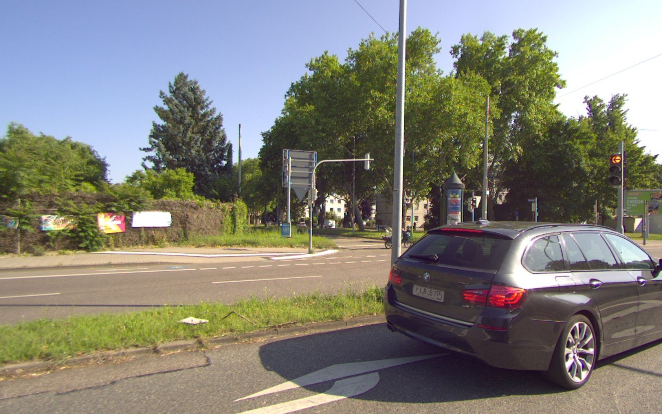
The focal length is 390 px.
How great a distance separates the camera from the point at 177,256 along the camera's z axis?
14.4 meters

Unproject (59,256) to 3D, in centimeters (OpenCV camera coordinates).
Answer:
(-927, 164, 1329)

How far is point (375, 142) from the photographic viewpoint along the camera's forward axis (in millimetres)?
32377

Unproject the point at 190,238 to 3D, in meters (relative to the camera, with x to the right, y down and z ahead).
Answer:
(-7.27, 1.59, 20.09)

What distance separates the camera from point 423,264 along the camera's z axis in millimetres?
3720

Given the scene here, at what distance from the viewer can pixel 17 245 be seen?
1468 cm

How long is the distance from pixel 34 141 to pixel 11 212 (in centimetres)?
2599

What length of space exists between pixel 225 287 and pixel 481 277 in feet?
19.8

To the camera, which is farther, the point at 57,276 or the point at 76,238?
the point at 76,238

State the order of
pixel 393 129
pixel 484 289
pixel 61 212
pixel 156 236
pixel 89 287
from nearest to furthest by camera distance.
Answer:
pixel 484 289 < pixel 393 129 < pixel 89 287 < pixel 61 212 < pixel 156 236

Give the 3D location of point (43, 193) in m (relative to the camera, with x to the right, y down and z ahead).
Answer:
(-11.19, -0.50, 15.21)

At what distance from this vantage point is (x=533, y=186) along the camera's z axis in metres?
47.0

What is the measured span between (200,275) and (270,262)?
3.75m

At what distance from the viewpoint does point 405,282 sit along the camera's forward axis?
3.81 meters

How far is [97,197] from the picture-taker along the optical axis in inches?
660

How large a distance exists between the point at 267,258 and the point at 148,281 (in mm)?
6561

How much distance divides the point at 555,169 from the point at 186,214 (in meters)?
42.8

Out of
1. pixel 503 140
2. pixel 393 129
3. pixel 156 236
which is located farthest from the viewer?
pixel 503 140

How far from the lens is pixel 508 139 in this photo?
1811 inches

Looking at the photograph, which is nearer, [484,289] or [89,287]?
[484,289]

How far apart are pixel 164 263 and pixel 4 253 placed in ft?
19.7

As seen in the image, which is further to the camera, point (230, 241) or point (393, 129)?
point (230, 241)

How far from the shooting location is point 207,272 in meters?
10.5
